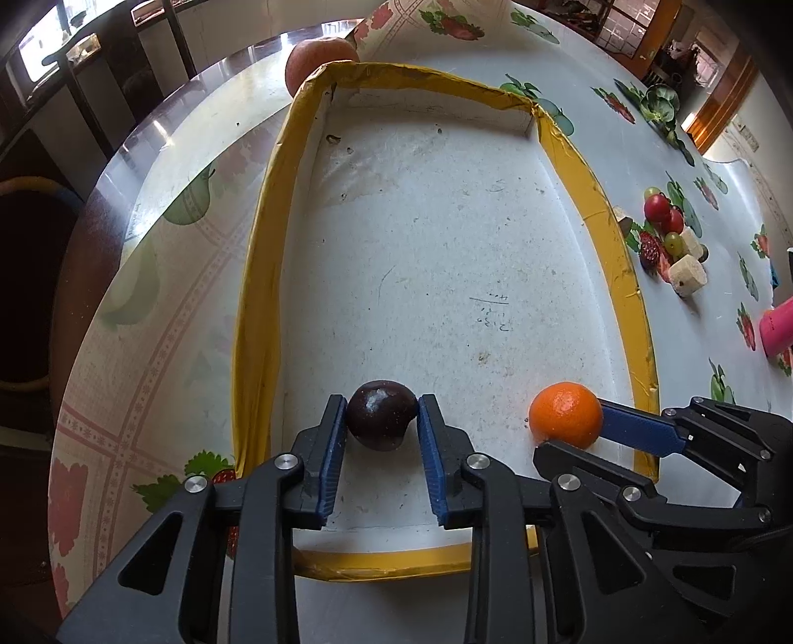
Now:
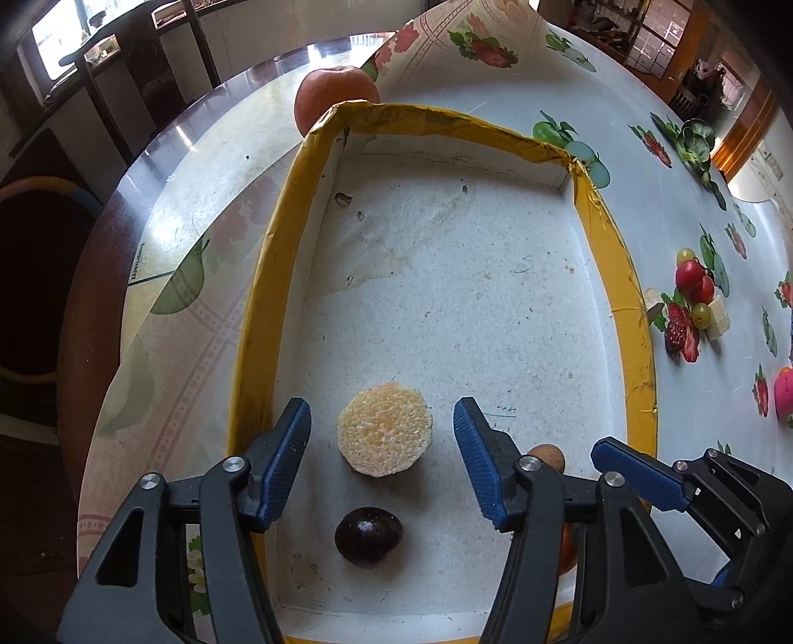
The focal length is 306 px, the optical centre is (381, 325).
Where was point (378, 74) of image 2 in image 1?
[357, 47]
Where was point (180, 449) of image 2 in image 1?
[180, 356]
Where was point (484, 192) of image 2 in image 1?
[457, 133]
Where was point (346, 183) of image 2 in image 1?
[334, 127]
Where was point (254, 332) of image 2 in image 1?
[267, 210]
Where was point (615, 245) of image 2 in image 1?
[578, 166]
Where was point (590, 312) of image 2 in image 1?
[563, 224]
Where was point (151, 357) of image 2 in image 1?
[159, 260]
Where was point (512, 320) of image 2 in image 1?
[492, 226]
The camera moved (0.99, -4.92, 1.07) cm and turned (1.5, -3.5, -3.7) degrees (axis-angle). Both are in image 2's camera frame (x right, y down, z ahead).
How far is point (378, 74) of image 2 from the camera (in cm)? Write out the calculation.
In image 1: (357, 47)
Lens distortion: too large to triangulate
Depth by eye ≈ 22.6 cm
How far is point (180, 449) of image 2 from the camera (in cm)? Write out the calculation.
In image 1: (180, 356)
Lens distortion: too large to triangulate
Depth by eye ≈ 11.9 cm
